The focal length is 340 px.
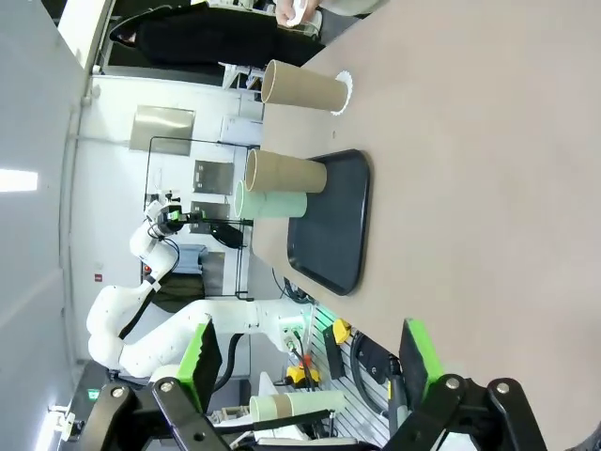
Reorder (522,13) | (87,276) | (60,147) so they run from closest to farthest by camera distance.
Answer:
(522,13), (60,147), (87,276)

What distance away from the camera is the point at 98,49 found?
351.4cm

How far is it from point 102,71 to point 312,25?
9.328 feet

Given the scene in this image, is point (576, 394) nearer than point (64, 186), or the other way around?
point (576, 394)

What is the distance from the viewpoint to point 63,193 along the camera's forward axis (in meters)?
3.365

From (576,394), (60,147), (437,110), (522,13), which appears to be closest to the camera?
(576,394)

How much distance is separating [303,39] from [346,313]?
240.3cm

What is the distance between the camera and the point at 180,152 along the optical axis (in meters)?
4.115

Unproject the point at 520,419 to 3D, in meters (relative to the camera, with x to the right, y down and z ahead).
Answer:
(0.061, 0.051, 0.072)

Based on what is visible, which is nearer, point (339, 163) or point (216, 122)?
point (339, 163)

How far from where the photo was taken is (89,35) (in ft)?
10.280

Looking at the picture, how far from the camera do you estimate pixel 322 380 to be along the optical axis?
991 mm

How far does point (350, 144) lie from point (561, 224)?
1.411ft

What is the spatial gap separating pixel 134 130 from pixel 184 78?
0.961m

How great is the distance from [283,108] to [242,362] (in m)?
4.274

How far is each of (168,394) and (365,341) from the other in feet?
2.420

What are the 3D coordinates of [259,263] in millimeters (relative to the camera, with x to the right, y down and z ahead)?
(-528, 329, 4179)

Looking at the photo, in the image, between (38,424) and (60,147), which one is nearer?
(38,424)

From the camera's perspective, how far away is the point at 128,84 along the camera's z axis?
12.385ft

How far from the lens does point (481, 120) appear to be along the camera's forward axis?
0.343 meters

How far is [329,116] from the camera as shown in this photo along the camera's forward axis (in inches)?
27.95

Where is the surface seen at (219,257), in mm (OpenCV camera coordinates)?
(-1121, 283, 4500)

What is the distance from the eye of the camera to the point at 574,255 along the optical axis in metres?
0.238
